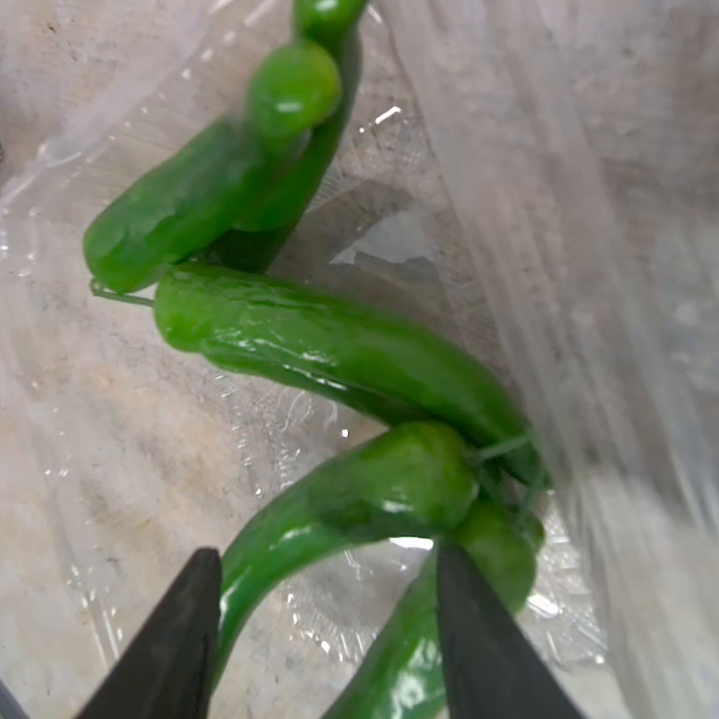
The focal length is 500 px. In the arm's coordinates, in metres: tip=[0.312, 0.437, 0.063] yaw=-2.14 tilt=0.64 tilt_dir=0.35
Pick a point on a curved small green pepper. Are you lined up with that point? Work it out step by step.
Curved small green pepper: pixel (327, 508)
Going straight down, the gripper lands at: (353, 559)
Error right in the picture ~ -0.005 m
Error up in the picture ~ 0.008 m
Picture right, in the arm's axes = (cos(yaw), sin(yaw)) = (cos(-2.14), sin(-2.14)) = (-0.539, -0.842)
Picture up, in the arm's axes = (-sin(yaw), cos(yaw)) = (0.842, -0.539)
Move = error right * picture right + error up * picture up = -0.005 * (-0.539, -0.842) + 0.008 * (0.842, -0.539) = (0.009, 0.000) m
Target = tip + move = (0.312, 0.437) + (0.009, 0.000) = (0.321, 0.437) m
Distance to move = sqrt(0.009**2 + 0.000**2) = 0.009 m
Lined up (within 0.02 m)? 0.009 < 0.02, so yes
